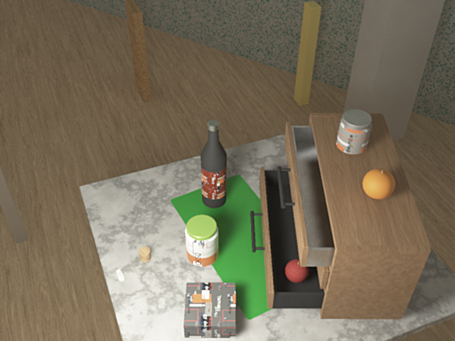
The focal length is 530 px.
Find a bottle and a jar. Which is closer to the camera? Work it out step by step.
Bottle: pixel (213, 169), depth ≈ 152.4 cm
Jar: pixel (354, 131), depth ≈ 134.7 cm
Comparison: 134.7 < 152.4
Answer: jar
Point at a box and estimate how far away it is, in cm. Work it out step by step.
Location: (210, 310)
Edge pixels: (185, 310), (234, 310)
Apparent span = 234 − 185 = 49 px
Physical span ≈ 12.2 cm
Depth = focal length × physical span ÷ apparent span = 530 × 12.2 ÷ 49 = 132.0 cm
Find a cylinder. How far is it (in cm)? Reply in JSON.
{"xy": [144, 254], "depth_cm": 146.2}
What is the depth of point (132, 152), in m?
3.263
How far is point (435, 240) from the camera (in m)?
2.767
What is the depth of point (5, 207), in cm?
255.3
